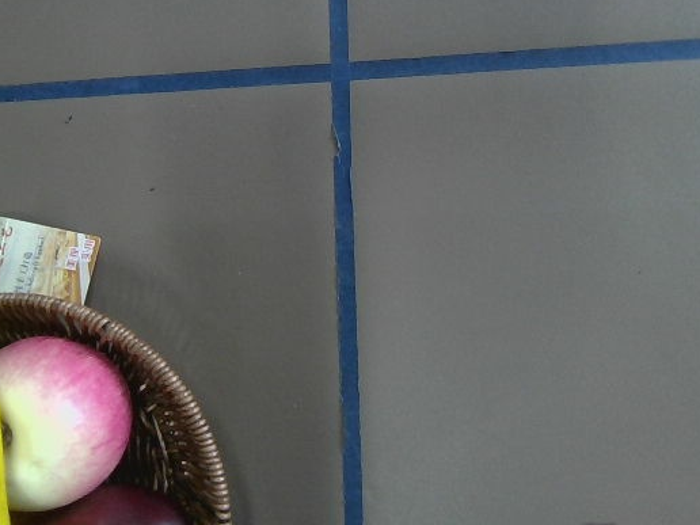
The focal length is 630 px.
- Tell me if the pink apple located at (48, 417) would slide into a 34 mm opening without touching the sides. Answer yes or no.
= no
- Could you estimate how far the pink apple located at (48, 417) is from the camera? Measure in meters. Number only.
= 0.282
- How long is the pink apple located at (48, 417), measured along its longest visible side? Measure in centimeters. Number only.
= 7.8
